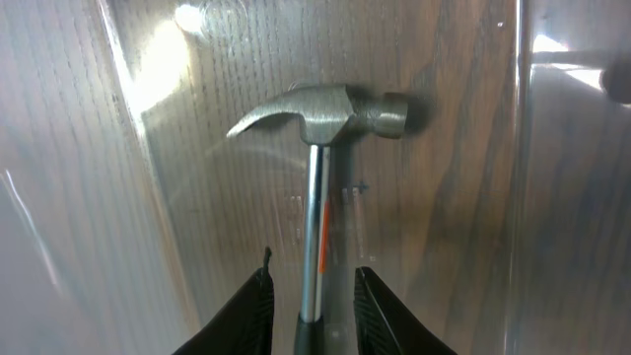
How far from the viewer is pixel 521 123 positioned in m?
0.124

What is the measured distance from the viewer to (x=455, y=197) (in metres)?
0.137

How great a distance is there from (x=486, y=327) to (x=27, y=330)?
0.272 meters

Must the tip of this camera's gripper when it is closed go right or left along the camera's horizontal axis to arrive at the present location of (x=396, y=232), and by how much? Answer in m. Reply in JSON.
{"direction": "right", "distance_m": 0.039}

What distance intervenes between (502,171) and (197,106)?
132 millimetres

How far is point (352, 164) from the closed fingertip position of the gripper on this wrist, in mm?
62

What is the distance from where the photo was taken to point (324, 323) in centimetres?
16.6

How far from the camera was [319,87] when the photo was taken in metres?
0.128

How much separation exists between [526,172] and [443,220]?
38 mm

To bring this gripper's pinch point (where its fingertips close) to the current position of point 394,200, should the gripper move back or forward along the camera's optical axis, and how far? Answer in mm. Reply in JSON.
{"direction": "forward", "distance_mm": 46}

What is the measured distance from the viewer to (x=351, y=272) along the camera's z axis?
6.11 inches

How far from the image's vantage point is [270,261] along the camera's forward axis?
6.30 inches

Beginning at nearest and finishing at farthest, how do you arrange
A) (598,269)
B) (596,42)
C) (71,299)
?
(596,42)
(598,269)
(71,299)

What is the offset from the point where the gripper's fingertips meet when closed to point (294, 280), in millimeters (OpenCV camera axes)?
(-9, 18, 67)

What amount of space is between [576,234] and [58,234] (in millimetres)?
255

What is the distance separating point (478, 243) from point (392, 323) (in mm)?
96

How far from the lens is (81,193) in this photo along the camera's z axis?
0.165m

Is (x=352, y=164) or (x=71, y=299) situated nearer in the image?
(x=352, y=164)

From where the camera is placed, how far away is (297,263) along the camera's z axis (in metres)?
0.158

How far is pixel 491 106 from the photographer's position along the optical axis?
0.124 metres

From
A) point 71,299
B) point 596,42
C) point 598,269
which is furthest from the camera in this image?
point 71,299

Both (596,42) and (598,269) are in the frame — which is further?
(598,269)

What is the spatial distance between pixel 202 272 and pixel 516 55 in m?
0.172

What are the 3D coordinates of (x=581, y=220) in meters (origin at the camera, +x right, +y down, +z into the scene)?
(0.111, 0.018, 0.131)

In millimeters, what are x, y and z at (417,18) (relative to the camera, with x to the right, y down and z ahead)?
(39, -59, 118)

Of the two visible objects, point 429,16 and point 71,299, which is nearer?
point 429,16

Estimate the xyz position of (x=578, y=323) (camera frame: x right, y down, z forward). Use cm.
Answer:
(12.2, 6.8, 14.6)
